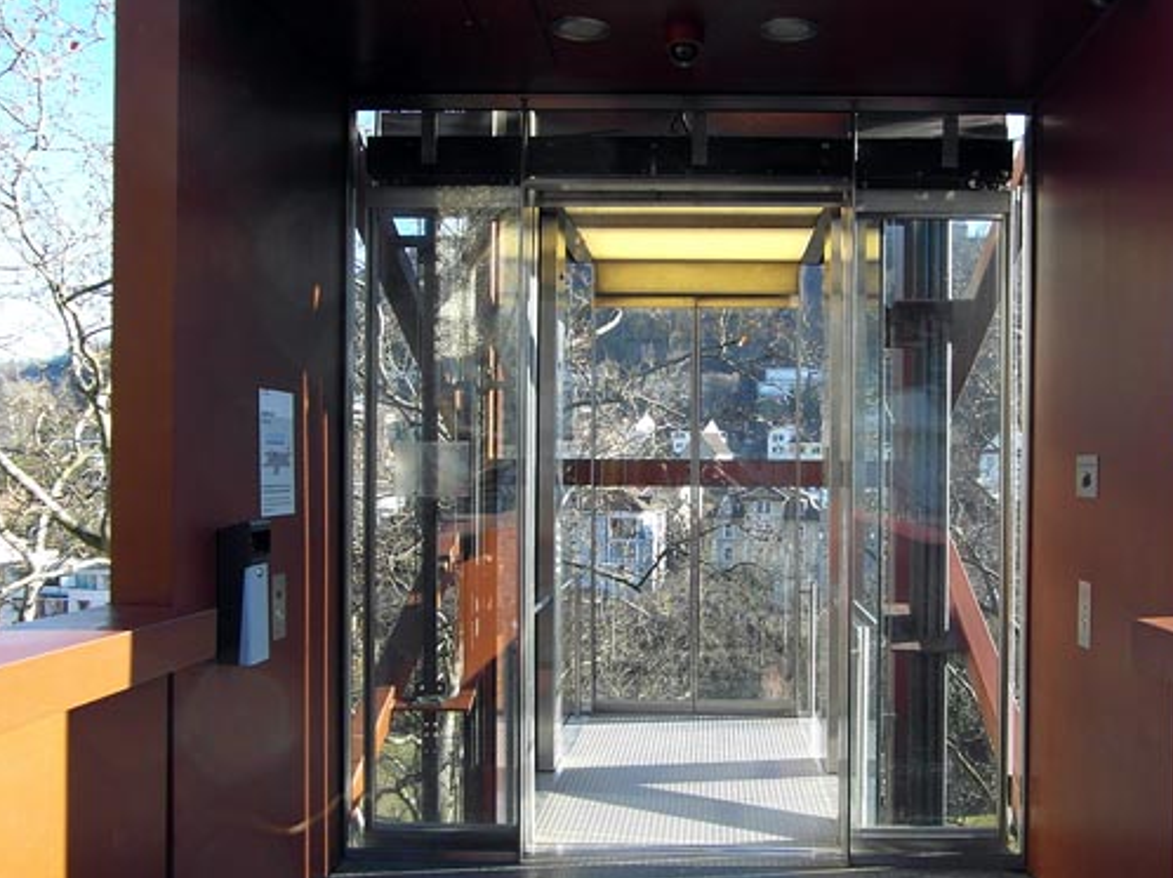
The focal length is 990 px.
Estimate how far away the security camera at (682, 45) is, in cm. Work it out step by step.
Edge pixels: (683, 16), (683, 69)
True size ~ 17.6 cm
Size in the image = 69 - 16 = 53 px
Distance = focal length * true size / size in the image = 990 * 17.6 / 53 = 328.8 cm
